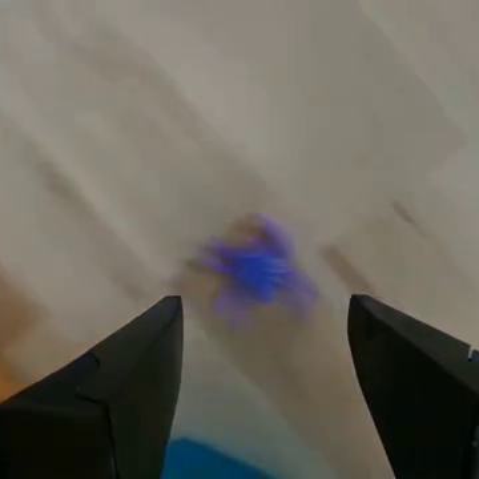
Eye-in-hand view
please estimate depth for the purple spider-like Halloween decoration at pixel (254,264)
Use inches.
5.1

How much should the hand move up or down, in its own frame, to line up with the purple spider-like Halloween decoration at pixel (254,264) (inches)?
up 0.1

